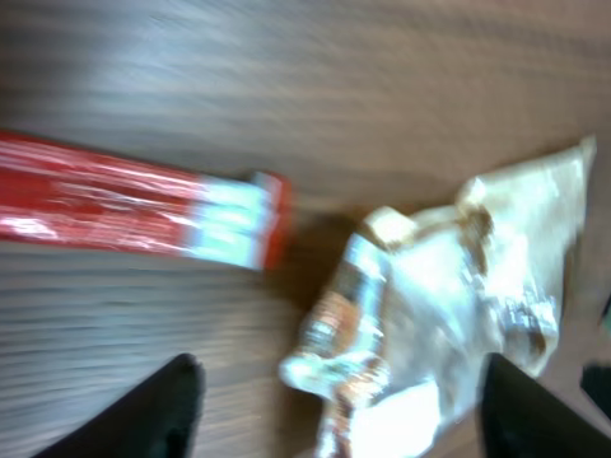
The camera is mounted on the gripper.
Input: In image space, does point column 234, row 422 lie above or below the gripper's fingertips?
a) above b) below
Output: b
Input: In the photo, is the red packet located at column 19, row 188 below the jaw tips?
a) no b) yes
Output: a
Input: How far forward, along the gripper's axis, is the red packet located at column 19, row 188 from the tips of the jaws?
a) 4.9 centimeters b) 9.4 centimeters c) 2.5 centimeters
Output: c
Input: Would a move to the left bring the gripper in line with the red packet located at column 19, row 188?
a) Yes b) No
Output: a
